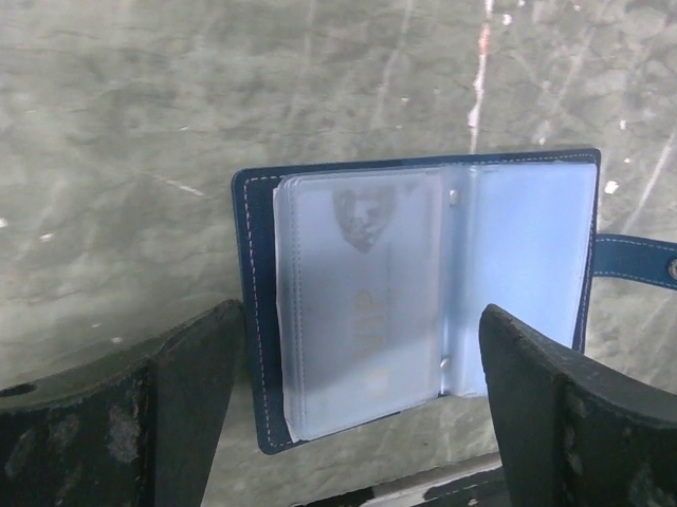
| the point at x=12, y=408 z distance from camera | 6.5 cm. |
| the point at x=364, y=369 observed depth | 16.8 cm. |
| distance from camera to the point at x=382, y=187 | 15.3 cm. |
